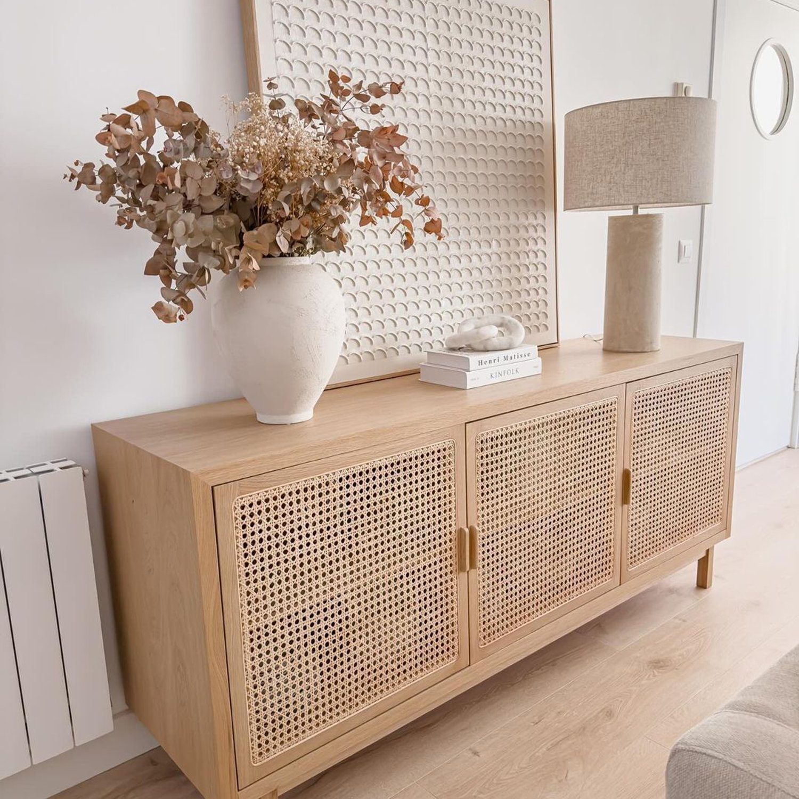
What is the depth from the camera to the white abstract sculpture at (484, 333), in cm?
179.4
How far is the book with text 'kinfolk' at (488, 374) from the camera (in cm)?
172.9
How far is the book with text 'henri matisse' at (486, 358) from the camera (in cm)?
172.9
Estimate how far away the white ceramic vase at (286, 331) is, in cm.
131.4
